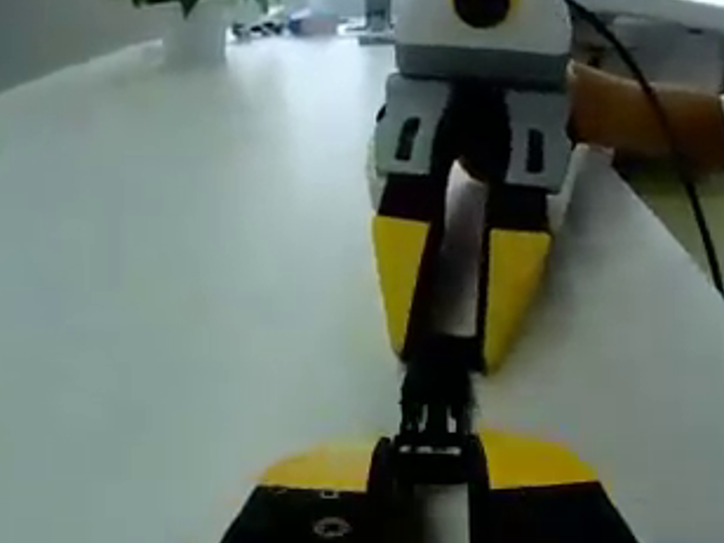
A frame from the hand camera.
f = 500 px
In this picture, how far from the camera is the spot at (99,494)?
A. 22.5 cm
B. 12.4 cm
B. 12.4 cm
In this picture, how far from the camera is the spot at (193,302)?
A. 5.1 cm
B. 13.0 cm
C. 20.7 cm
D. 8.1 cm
C. 20.7 cm
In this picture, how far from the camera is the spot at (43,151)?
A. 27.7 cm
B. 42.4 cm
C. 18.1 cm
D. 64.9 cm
B. 42.4 cm
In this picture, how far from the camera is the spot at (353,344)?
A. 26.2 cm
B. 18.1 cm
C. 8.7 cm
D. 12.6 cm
B. 18.1 cm
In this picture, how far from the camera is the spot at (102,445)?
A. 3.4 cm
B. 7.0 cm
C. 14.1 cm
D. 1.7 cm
C. 14.1 cm
